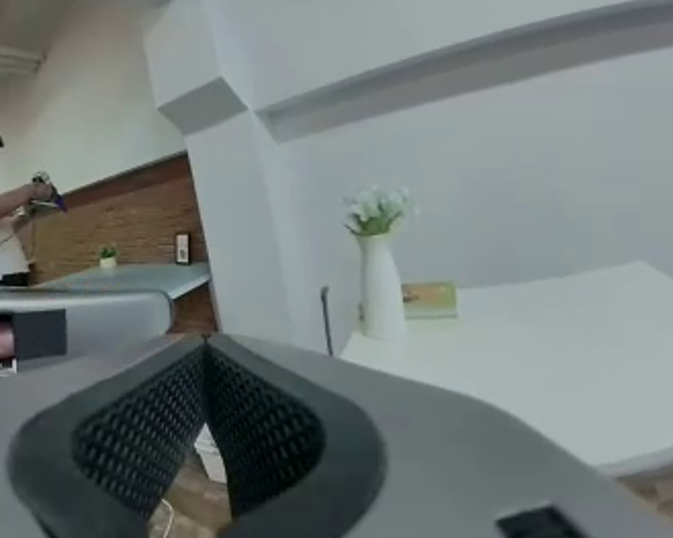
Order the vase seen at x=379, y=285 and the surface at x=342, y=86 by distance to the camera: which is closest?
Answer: That's the vase seen at x=379, y=285.
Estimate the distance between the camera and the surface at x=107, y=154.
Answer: It's 153.7 centimeters away.
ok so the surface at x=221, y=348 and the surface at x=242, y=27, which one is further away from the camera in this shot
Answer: The surface at x=242, y=27.
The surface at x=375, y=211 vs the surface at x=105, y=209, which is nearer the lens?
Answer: Should be the surface at x=375, y=211.
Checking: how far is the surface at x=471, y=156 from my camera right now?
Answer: I'd estimate 118.4 centimeters.
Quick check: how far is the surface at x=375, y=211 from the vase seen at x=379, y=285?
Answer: It comes to 16.5 centimeters.
